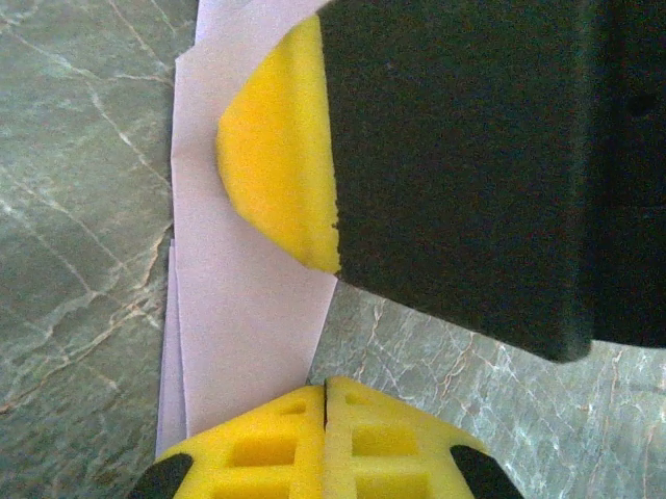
Of the surface at (131, 276) and the surface at (651, 195), the one farther from the camera is the surface at (131, 276).
The direct distance between the surface at (597, 343) and the surface at (19, 317) works out to 8.8 in.
The z-distance from the camera to the surface at (45, 75) is 2.6 in.
